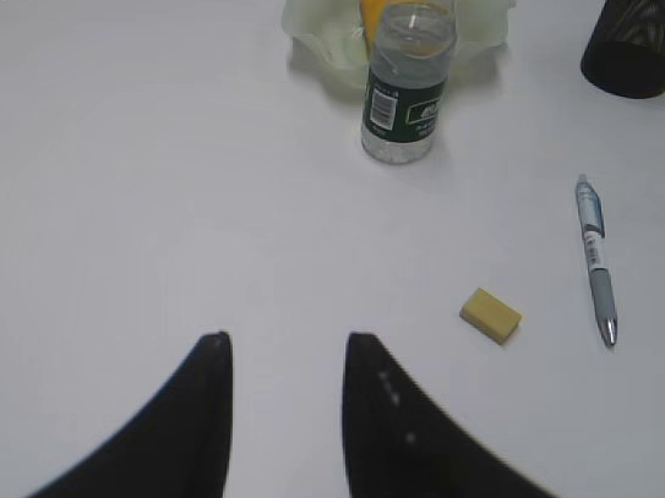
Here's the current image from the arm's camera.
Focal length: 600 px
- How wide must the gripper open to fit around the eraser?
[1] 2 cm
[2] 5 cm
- 1
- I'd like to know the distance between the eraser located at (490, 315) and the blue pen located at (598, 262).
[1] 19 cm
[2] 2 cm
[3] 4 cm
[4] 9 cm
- 4
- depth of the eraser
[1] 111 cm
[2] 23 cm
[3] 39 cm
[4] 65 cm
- 3
